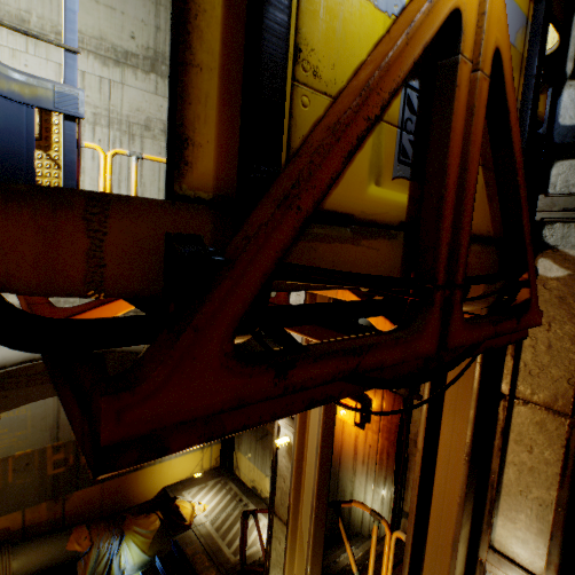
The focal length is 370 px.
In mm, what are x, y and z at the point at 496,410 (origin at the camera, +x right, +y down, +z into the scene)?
(1775, 1042, 2996)

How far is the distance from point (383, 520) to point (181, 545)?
6328mm

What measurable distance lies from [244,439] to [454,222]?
11.2 metres

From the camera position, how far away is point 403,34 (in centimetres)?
106

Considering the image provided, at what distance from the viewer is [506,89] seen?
151cm

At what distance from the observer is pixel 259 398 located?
0.93m

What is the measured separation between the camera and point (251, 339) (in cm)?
953

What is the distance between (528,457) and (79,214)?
3.50 metres

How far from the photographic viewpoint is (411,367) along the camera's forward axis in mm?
1453

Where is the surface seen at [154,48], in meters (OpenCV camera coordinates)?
(-3.26, -5.90, 9.21)

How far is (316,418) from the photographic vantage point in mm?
4773

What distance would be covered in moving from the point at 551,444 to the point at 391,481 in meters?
5.04

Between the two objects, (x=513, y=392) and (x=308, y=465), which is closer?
(x=513, y=392)

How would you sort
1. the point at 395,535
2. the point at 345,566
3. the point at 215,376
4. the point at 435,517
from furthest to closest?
1. the point at 345,566
2. the point at 395,535
3. the point at 435,517
4. the point at 215,376

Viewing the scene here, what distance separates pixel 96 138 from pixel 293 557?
364 inches

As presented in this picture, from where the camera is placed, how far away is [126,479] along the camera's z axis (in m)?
10.4

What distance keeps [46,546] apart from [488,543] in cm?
942

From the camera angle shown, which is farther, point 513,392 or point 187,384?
point 513,392

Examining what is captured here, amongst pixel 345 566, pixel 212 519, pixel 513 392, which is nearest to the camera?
pixel 513 392

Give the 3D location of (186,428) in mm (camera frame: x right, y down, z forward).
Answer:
(-233, 330, 881)

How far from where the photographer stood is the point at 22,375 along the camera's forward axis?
8.64 meters

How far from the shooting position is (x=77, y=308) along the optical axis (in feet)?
6.11

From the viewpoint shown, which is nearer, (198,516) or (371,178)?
(371,178)
